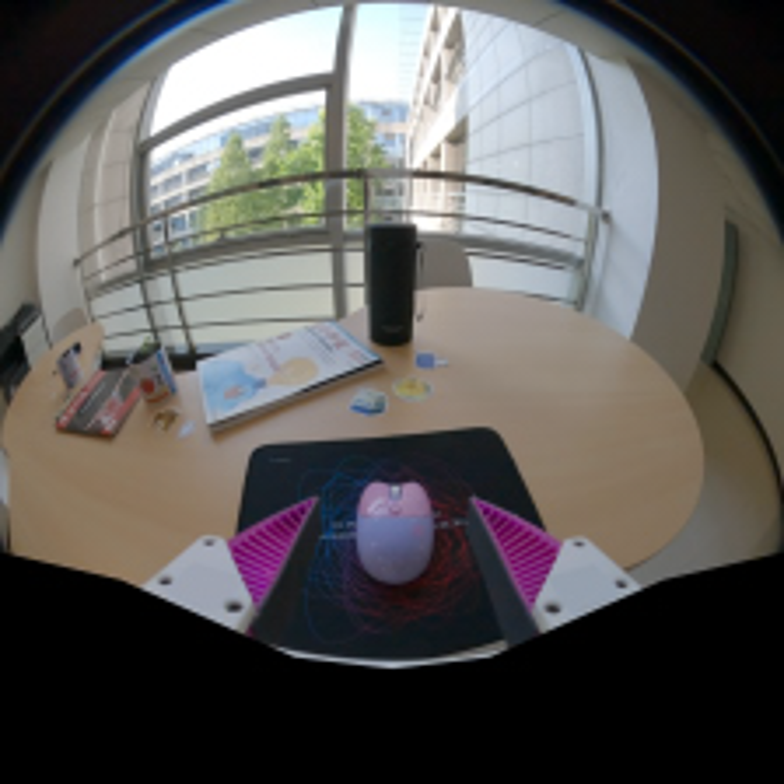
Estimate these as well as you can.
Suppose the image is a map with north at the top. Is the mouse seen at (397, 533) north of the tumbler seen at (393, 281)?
No.
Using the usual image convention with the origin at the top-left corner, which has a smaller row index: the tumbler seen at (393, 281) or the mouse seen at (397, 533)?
The tumbler.
